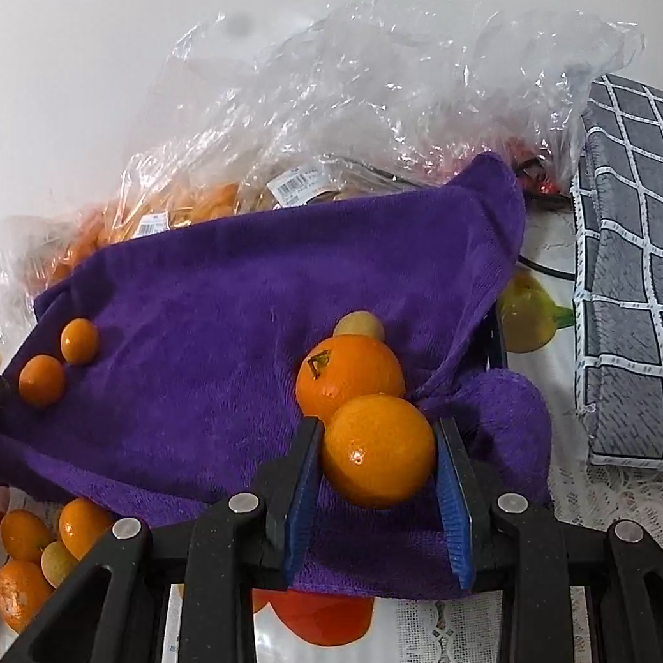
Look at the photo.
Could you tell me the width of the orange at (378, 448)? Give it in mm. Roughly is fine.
About 32 mm
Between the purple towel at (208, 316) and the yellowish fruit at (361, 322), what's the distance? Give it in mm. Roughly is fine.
About 118 mm
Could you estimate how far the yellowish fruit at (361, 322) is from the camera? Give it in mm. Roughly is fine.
About 177 mm
